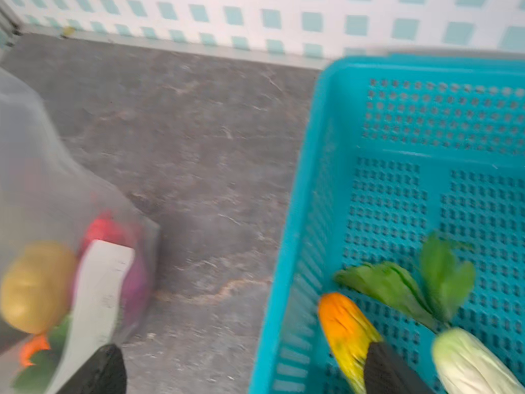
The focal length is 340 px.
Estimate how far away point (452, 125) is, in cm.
35.7
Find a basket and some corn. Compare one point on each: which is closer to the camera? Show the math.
Basket: pixel (503, 118), depth: about 33.4 cm
Corn: pixel (345, 330), depth: about 29.3 cm
Depths: 29.3 < 33.4
Closer to the camera: corn
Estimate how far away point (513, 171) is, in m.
0.36
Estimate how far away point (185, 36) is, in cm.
59.5
